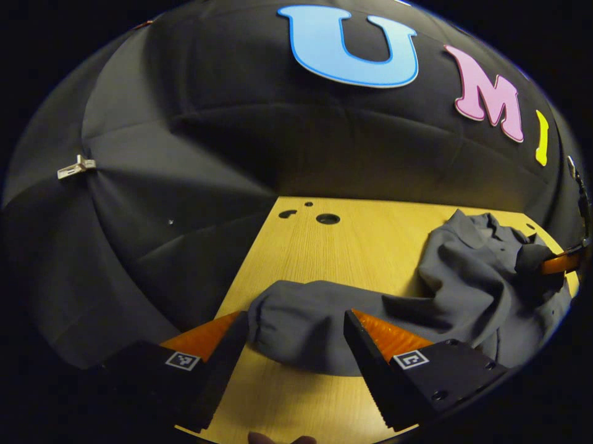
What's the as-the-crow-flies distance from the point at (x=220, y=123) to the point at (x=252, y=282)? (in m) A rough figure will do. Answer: 0.38 m.
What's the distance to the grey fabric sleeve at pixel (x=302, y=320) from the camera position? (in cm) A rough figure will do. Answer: 18 cm.
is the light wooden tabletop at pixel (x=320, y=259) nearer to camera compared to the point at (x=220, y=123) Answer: Yes.
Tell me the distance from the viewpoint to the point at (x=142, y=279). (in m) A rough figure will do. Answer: 0.36 m.
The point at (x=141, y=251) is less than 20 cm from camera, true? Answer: No.
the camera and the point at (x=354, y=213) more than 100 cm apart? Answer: No.
